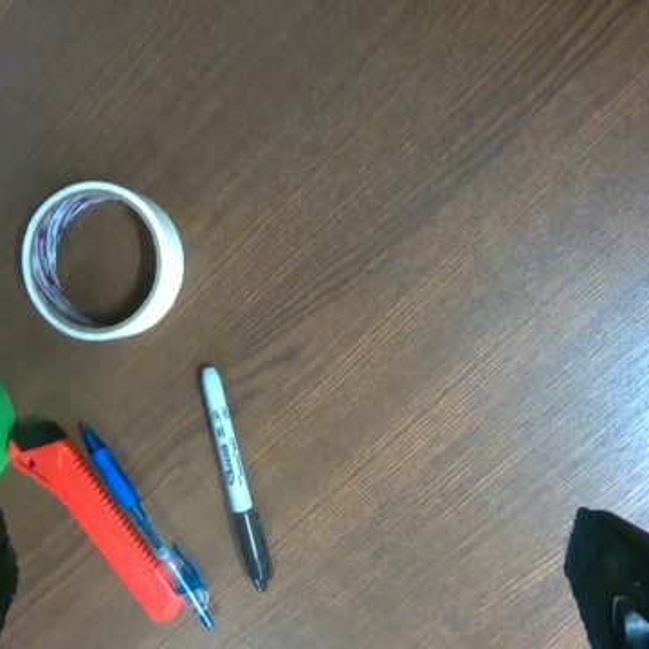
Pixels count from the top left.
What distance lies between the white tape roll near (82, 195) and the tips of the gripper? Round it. 30 cm
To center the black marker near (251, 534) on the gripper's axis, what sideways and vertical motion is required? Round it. left by 3 cm, down by 19 cm
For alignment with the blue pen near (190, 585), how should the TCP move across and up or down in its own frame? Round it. left by 7 cm, down by 22 cm
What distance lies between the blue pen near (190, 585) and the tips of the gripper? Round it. 30 cm
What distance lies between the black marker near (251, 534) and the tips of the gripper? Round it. 27 cm
